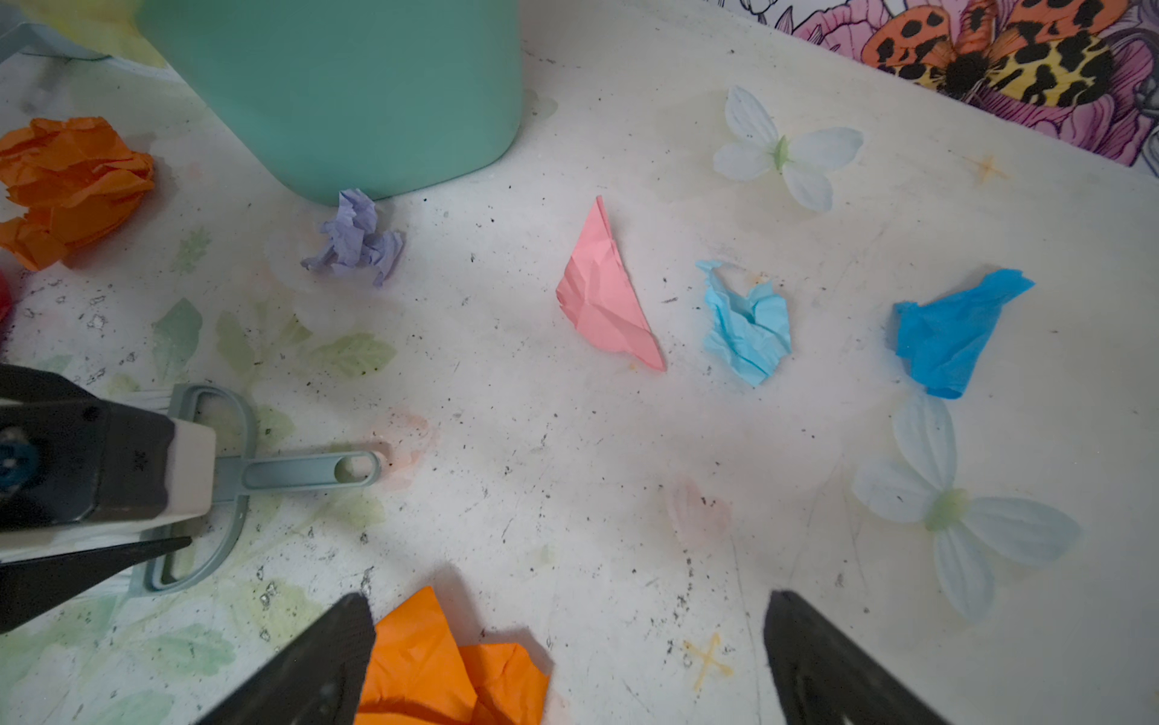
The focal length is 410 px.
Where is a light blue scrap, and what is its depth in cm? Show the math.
Location: (746, 323)
Opposite edges: (713, 325), (787, 318)
Apparent size = √((787 − 713)² + (325 − 318)²) = 74 px
Actual size ≈ 4.2 cm
Distance = focal length × actual size / apparent size = 410 × 4.2 / 74 = 23.3 cm
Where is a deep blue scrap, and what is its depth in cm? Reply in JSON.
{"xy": [952, 333], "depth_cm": 24.8}
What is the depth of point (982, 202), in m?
0.284
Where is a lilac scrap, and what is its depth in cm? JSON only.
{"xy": [354, 241], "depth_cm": 25.3}
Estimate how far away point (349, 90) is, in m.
0.212
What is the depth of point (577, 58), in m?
0.328
